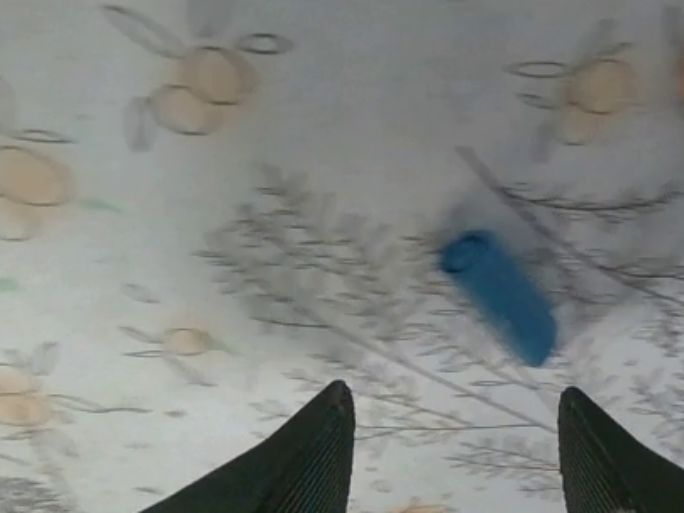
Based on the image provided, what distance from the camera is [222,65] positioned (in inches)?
4.54

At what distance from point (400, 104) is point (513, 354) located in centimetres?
6.6

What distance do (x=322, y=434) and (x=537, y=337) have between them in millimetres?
51

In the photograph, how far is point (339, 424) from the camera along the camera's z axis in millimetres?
131

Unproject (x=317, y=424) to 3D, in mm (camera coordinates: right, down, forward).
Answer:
(-4, 28, 121)

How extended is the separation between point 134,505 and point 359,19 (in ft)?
0.449

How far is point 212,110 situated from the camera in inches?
4.73

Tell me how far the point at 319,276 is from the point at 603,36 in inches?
2.63

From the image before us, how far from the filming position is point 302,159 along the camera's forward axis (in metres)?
0.126

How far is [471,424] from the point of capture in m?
0.172

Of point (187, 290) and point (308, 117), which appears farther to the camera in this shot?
point (187, 290)

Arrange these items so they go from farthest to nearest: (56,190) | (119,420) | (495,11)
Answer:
(119,420) > (56,190) > (495,11)

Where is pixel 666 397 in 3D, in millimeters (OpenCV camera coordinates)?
(80, 35, 168)

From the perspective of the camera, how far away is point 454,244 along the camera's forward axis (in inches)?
5.34

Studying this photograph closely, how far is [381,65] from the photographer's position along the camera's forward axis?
115 millimetres

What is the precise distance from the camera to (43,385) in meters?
0.160

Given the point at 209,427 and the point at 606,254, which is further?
the point at 209,427
